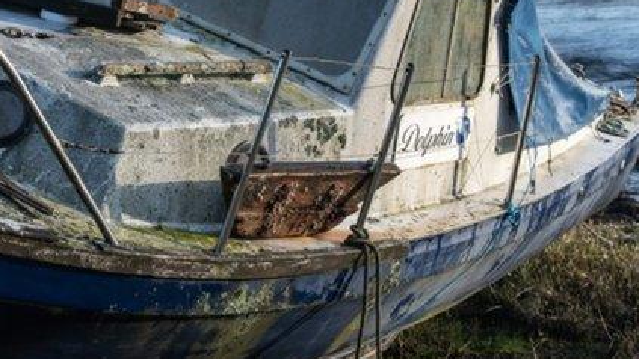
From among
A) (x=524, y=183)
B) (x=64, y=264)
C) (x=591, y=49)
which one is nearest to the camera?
(x=64, y=264)

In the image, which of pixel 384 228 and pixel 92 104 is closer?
pixel 92 104

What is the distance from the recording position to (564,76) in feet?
32.0

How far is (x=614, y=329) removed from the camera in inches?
337

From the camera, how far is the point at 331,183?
18.2 feet

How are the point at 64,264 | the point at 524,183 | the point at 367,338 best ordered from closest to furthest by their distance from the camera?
the point at 64,264 → the point at 367,338 → the point at 524,183

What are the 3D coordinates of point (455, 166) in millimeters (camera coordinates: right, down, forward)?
(807, -82, 7279)

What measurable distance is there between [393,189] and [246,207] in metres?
1.48

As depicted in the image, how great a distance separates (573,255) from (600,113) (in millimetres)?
1938

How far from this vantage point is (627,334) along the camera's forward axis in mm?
8216

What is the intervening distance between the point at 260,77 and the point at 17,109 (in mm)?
1473

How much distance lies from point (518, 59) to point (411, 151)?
1543mm

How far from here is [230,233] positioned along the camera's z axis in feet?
17.5

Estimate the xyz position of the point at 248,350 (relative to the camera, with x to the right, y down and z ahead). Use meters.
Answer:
(-0.34, 0.82, 5.70)

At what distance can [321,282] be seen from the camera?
568 cm

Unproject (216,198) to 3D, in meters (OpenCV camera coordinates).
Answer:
(-0.48, 0.09, 5.51)

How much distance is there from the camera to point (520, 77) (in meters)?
7.99

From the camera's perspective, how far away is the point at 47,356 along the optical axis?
4.87 meters

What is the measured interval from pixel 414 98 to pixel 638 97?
279 inches

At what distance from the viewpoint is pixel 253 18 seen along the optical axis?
258 inches

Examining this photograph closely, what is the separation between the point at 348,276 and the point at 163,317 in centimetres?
116

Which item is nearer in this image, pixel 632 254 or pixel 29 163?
pixel 29 163

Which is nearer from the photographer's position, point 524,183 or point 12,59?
point 12,59
